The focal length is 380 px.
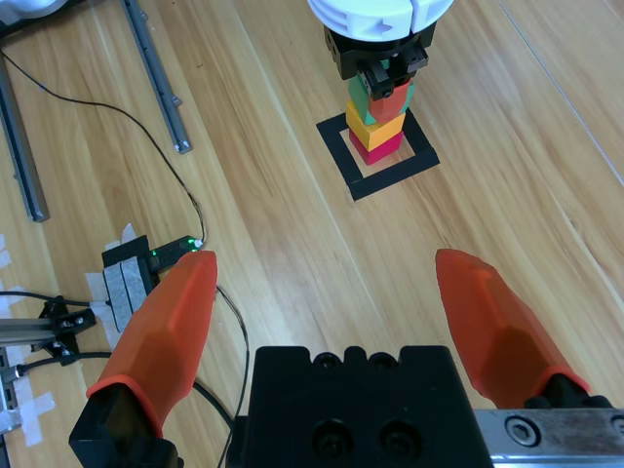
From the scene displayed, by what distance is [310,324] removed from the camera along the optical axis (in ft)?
1.29

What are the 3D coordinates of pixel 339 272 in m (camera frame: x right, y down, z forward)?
(0.029, 0.032, 0.401)

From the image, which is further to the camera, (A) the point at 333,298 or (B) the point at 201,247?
(B) the point at 201,247

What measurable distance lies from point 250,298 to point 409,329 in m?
0.17

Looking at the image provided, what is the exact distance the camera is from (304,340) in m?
0.39

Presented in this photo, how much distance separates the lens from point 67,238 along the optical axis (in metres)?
0.44

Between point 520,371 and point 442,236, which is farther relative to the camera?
point 442,236

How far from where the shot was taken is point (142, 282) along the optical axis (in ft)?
1.31

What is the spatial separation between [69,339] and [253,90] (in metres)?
0.35

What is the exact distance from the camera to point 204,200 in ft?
1.42

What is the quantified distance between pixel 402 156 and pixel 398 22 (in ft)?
0.76

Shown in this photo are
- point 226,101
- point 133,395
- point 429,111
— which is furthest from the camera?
point 226,101

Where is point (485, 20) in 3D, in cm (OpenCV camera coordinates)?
(20.2, -25.7, 44.0)

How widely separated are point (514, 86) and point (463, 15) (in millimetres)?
107

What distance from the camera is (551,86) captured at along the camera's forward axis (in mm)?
416

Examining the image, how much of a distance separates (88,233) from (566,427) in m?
0.48

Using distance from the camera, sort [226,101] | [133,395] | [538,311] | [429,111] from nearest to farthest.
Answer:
[133,395] → [538,311] → [429,111] → [226,101]

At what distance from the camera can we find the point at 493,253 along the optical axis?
0.39m

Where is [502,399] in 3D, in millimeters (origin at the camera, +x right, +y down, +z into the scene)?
(52, 43, 103)

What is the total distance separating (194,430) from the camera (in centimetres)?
38.4

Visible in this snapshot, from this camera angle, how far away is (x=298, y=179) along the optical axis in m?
0.42

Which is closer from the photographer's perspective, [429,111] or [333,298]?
[333,298]

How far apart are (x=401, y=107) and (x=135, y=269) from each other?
1.013ft
